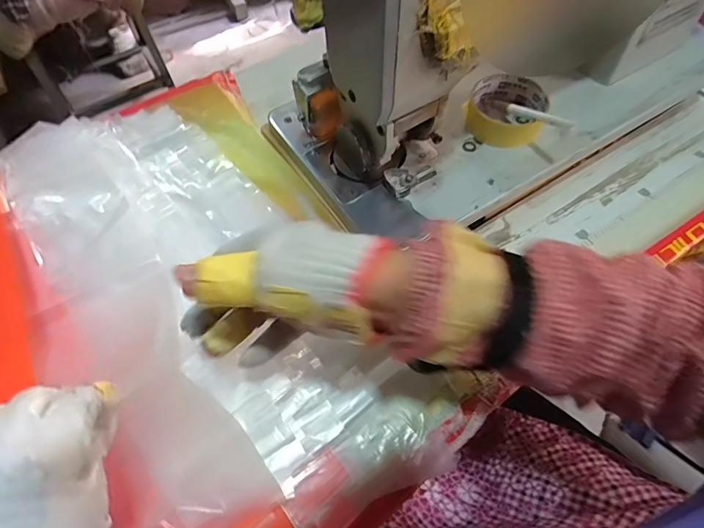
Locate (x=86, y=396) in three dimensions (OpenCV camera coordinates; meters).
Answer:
(-0.141, 0.070, 0.234)

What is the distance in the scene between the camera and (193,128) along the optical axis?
0.497m

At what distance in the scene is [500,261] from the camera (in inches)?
9.78

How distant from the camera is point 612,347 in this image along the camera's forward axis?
0.242 m

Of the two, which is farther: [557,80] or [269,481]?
[557,80]

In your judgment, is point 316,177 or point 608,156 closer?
point 316,177

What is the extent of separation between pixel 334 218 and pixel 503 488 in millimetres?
337

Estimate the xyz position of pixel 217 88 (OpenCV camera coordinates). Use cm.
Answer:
(-17.3, -22.5, 56.6)

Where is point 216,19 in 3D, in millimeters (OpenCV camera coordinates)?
(-619, -1120, 2020)

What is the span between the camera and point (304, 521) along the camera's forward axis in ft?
1.004

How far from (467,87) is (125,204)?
37.1 centimetres

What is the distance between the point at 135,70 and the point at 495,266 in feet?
6.481

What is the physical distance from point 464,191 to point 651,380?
237 millimetres

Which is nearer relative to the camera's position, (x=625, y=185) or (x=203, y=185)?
(x=203, y=185)

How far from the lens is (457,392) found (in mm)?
366

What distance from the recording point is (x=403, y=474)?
335 mm

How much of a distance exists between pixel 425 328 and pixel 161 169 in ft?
1.161

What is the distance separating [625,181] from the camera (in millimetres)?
507

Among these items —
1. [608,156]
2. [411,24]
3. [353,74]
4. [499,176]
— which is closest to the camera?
[411,24]

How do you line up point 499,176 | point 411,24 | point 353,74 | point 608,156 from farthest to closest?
point 608,156, point 499,176, point 353,74, point 411,24

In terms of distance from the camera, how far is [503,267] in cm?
24.5

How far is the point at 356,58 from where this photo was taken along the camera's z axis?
336 mm

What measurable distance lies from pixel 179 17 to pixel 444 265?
229.0 cm
